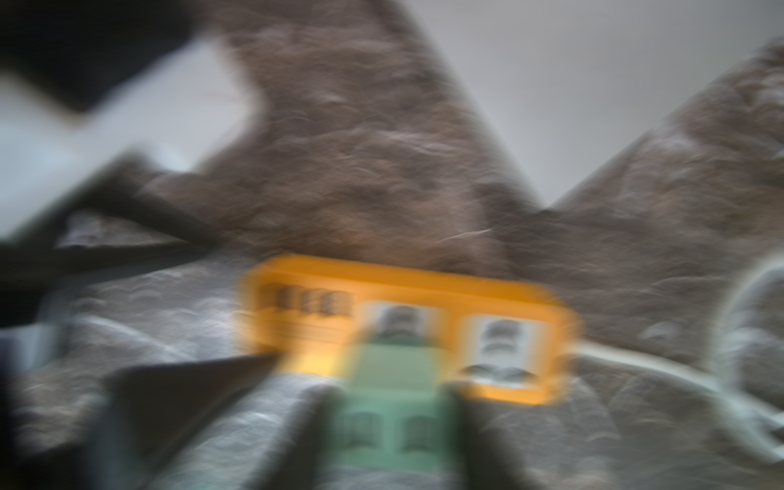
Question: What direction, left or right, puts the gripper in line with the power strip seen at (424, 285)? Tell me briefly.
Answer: Hmm, right.

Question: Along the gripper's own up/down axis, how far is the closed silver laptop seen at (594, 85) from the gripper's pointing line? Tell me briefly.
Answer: 92 millimetres up.

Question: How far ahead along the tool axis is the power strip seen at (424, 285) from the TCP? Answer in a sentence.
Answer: That'd be 51 millimetres.

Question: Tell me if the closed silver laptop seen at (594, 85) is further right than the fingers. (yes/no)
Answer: yes

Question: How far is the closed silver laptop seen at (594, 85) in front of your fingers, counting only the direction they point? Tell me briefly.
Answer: 105 millimetres along the approach axis.

